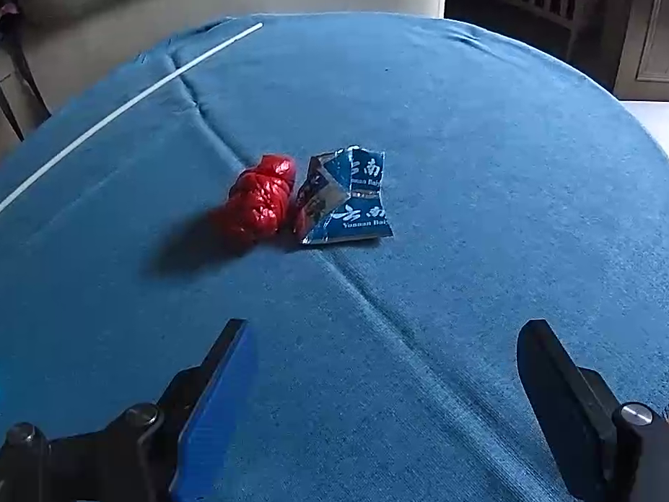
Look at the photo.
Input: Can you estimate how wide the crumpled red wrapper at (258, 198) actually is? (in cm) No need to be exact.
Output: About 5 cm.
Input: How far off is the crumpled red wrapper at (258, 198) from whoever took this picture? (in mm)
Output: About 324 mm.
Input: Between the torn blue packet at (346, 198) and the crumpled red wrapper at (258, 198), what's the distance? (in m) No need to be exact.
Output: About 0.07 m.
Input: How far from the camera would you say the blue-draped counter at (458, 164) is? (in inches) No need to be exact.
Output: About 16 in.
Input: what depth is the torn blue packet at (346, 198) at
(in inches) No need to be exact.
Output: About 14 in.
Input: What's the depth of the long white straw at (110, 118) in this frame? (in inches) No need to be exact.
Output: About 20 in.
